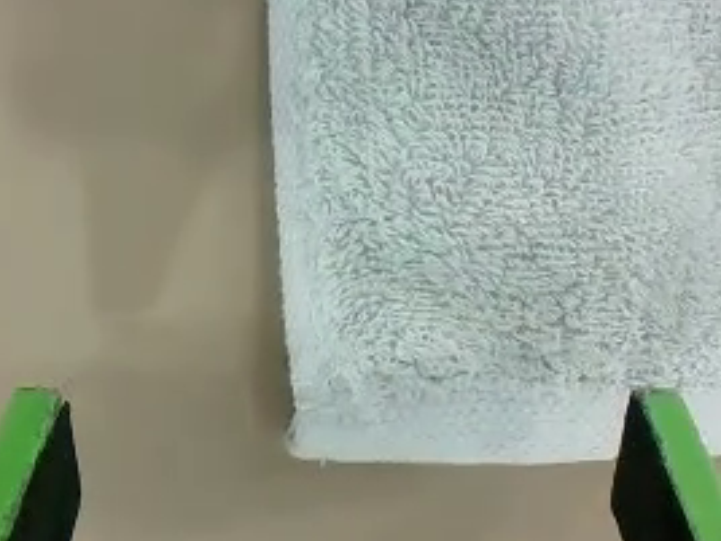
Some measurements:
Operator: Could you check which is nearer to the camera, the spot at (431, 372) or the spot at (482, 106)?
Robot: The spot at (482, 106) is nearer.
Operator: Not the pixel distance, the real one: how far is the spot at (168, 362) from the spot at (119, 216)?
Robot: roughly 2.9 centimetres
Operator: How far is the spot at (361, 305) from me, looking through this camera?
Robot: I'd estimate 16.2 centimetres.
